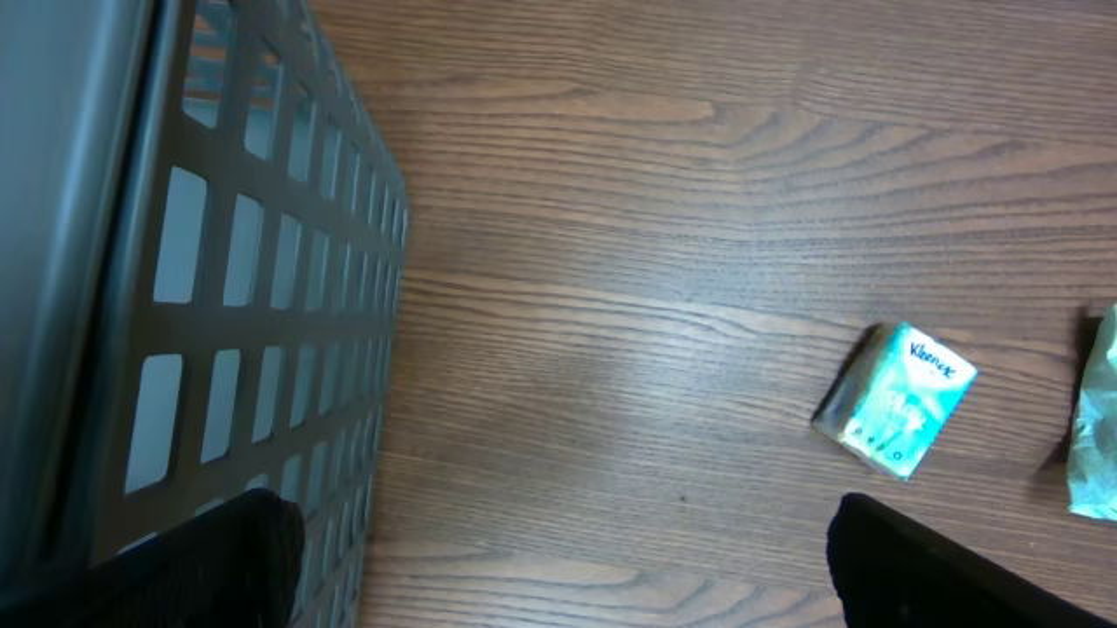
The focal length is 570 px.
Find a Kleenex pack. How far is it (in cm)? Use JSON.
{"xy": [901, 389], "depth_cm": 30.6}
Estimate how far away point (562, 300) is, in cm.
34.1
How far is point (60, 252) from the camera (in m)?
0.080
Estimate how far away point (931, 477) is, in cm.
33.3
